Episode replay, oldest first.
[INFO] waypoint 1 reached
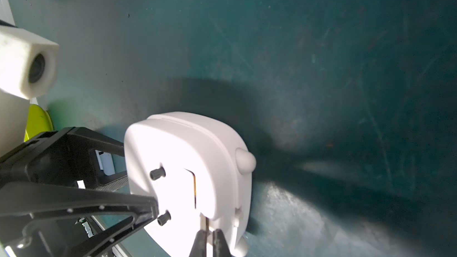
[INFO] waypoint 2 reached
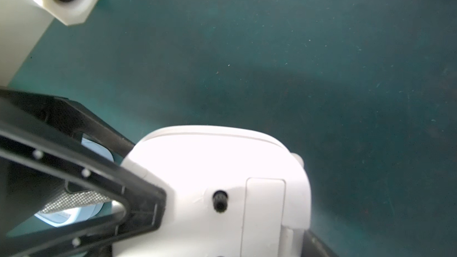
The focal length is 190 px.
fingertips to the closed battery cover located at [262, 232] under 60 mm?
yes

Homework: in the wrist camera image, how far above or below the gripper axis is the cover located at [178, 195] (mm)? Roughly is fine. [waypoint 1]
7 mm up

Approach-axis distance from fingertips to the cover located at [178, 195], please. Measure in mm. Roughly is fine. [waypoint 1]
approximately 25 mm

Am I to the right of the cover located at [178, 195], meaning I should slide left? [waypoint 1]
yes

